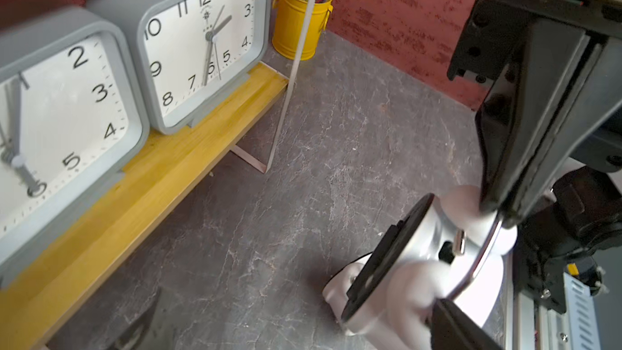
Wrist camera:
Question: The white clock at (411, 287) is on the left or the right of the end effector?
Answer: Right

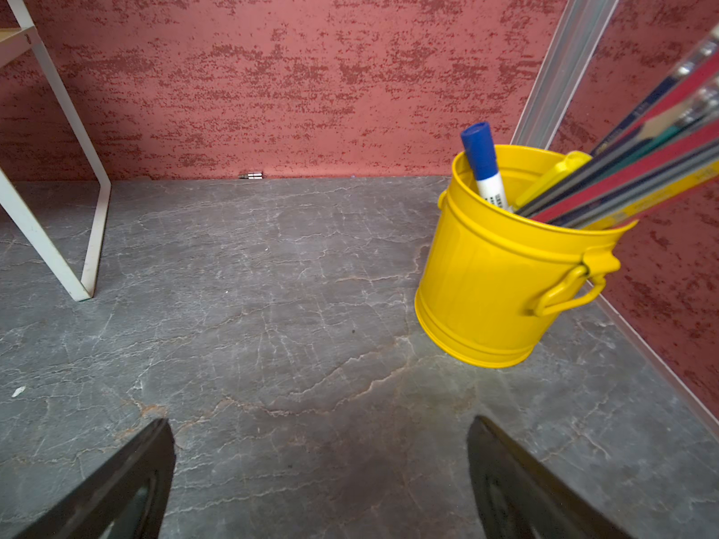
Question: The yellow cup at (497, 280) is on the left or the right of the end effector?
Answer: Right

